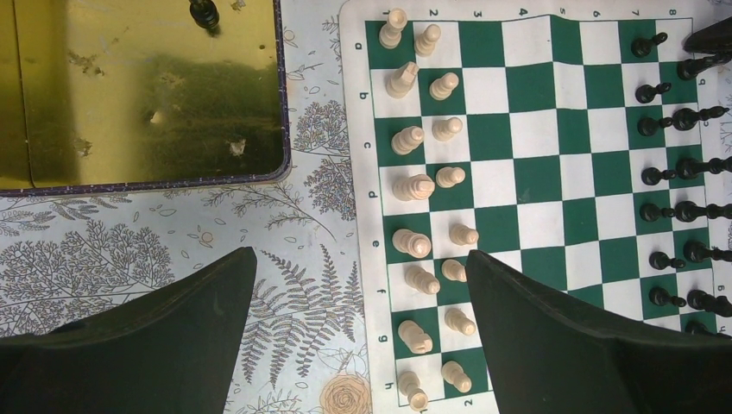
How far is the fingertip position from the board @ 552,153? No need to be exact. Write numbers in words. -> twenty-three centimetres
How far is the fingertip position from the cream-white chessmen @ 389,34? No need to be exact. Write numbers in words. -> nineteen centimetres
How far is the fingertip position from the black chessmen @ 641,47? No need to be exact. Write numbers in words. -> thirty-three centimetres
